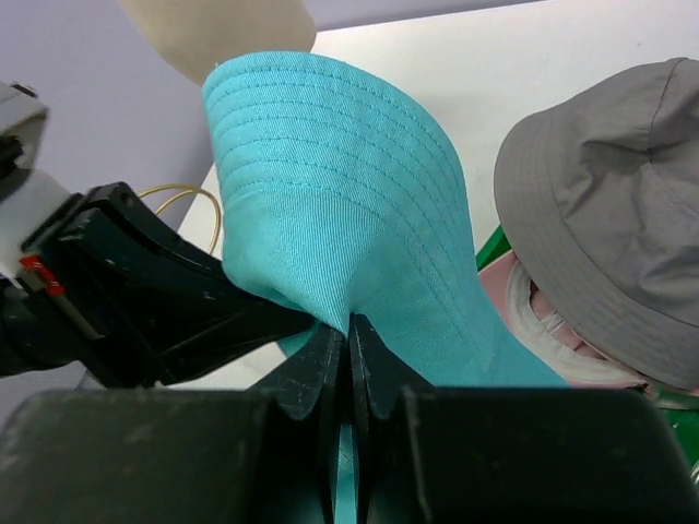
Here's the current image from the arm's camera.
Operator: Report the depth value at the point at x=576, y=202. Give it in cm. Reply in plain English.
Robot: The range from the camera to the point at x=576, y=202 is 35.5 centimetres.
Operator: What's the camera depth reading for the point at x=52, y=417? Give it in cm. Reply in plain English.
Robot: Seen from the camera, the point at x=52, y=417 lies at a depth of 3.3 centimetres.
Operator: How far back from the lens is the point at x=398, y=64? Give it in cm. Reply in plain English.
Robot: The distance from the camera to the point at x=398, y=64 is 67.3 centimetres.
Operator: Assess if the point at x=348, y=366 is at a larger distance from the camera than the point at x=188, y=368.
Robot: no
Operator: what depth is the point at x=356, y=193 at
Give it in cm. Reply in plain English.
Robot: The point at x=356, y=193 lies at roughly 13.3 centimetres from the camera.
